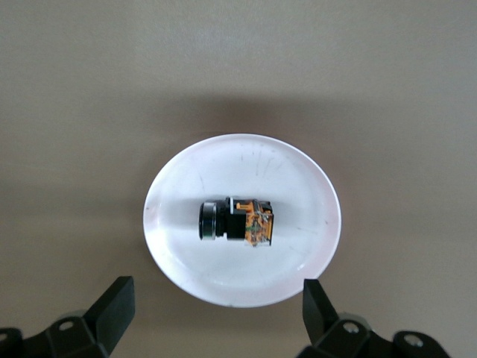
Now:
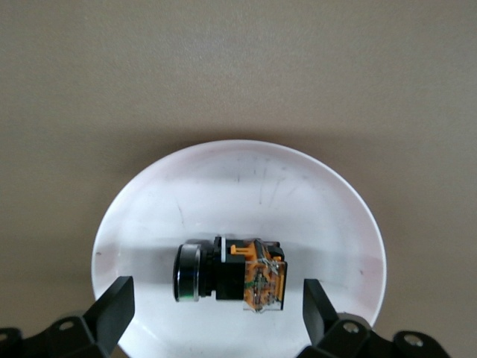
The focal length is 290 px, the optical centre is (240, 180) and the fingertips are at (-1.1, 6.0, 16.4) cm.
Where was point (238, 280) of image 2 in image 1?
[241, 225]
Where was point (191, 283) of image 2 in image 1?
[210, 228]
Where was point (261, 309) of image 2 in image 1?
[256, 245]
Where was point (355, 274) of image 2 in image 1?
[322, 224]
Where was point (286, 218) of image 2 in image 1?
[274, 185]
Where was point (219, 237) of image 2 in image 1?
[228, 198]
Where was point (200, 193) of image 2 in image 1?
[215, 167]
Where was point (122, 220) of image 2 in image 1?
[162, 186]
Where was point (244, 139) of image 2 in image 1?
[246, 133]
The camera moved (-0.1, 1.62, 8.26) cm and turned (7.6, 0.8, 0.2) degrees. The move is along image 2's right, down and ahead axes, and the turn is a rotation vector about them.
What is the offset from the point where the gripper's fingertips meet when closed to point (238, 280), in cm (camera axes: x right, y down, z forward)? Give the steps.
Match in image 1: (241, 225)
Lens distortion: small, but the point shifts too little to triangulate reliably
Estimated depth: about 17.0 cm
Right of the camera = (x - centre x) * depth / focal length = (238 - 240) * 17.0 / 290 = -0.1 cm
Down from the camera = (y - centre y) * depth / focal length = (280 - 180) * 17.0 / 290 = 5.9 cm
Offset = (right, down, depth) - fingertips = (-0.1, 5.9, 17.0) - (-1.1, 6.0, 16.4) = (1.0, -0.1, 0.6) cm
Would closing now pinch that exact spot? maybe
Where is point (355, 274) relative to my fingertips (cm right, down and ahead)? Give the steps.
Match in image 1: (322, 224)
Lens distortion: small
With the camera's turn undone = (322, 224) rotated by (-7.6, -0.8, -0.2) degrees = (320, 264)
Parallax in x = 320 - 355 = -35 px
Pixels from centre = 320 - 240 = 80 px
Depth = (focal length * move right - pixels from centre * move ahead) / parallax = (290 * (-0.1) - 80 * 8.26) / (-35) = (-29 - 660.8) / (-35) = -689.8 / (-35) = 19.7 cm
Right of the camera = (x - centre x) * depth / focal length = (355 - 240) * 19.7 / 290 = 7.8 cm
Down from the camera = (y - centre y) * depth / focal length = (274 - 180) * 19.7 / 290 = 6.4 cm
Offset = (right, down, depth) - fingertips = (7.8, 6.4, 19.7) - (-1.1, 6.0, 16.4) = (8.9, 0.4, 3.3) cm
Would closing now pinch that exact spot? no
